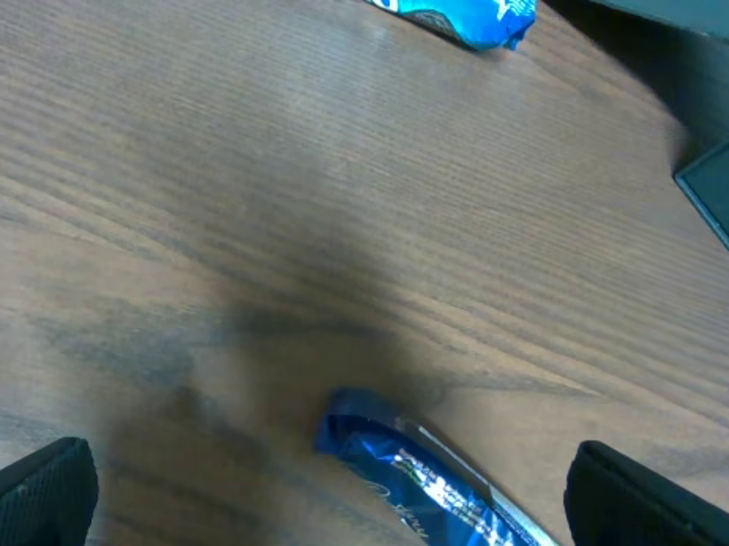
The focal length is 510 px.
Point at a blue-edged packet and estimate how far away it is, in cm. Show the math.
Pixel: (452, 505)
Edges: (413, 529), (467, 466)
Span in the image = √((467 - 413)² + (529 - 466)²) = 83 px
Actual span ≈ 3.2 cm
Depth = focal length × actual span / span in the image = 510 × 3.2 / 83 = 19.7 cm
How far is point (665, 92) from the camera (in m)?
0.322
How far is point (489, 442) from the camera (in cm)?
21.0
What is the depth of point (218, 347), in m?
0.198
